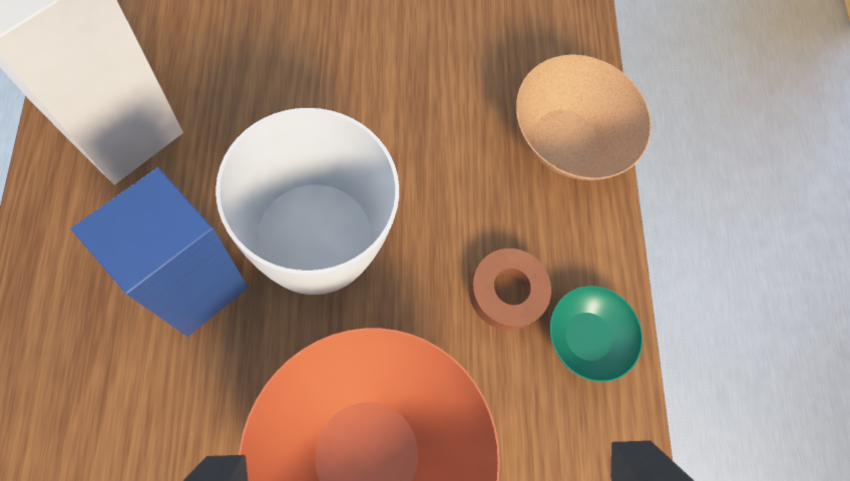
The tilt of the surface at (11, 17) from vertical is 90°.
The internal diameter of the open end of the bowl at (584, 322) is 7.8 cm.
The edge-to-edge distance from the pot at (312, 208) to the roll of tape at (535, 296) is 8.5 cm.
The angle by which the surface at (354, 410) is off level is 2°.
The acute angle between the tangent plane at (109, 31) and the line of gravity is 0°.
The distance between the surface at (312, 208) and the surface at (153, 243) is 18.4 cm.
